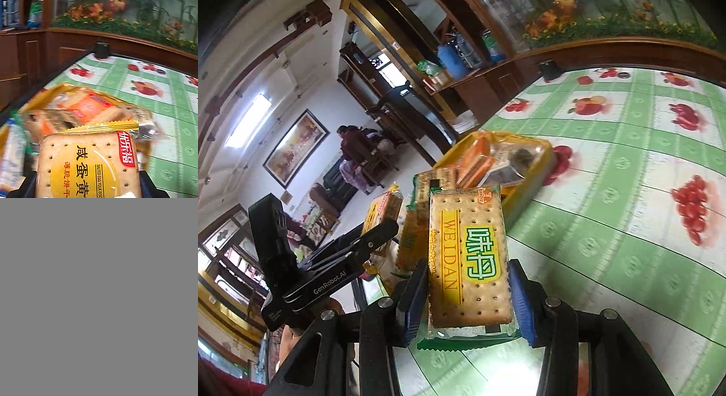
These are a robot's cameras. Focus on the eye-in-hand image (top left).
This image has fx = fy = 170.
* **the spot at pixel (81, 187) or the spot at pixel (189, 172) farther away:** The spot at pixel (189, 172).
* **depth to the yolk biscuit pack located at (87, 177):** 4 inches.
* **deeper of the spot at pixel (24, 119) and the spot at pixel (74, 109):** The spot at pixel (74, 109).
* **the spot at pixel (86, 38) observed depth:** 52 inches.
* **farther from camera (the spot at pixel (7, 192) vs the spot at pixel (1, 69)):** The spot at pixel (1, 69).
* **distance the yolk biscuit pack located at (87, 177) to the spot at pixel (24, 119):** 6 inches.
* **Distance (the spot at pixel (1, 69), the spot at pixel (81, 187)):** 65 inches.
